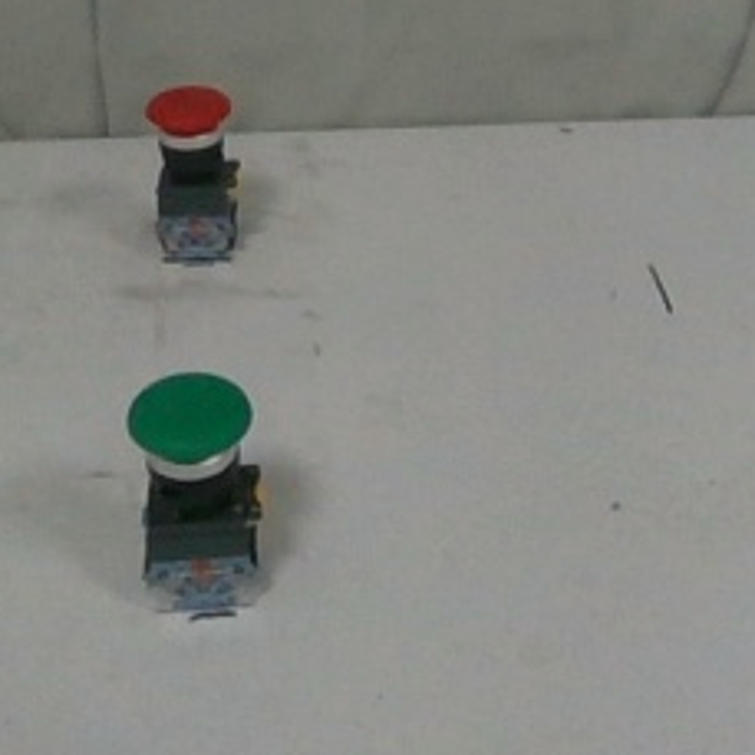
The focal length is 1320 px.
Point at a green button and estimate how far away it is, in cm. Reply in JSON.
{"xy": [189, 420], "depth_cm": 40.1}
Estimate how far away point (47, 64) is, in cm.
68.9
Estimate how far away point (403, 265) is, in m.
0.607
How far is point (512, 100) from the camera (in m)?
0.712
